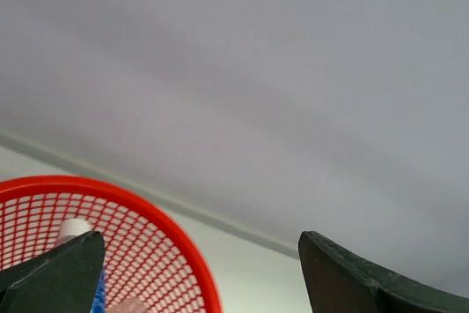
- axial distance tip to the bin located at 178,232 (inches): 4.6
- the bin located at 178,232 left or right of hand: left
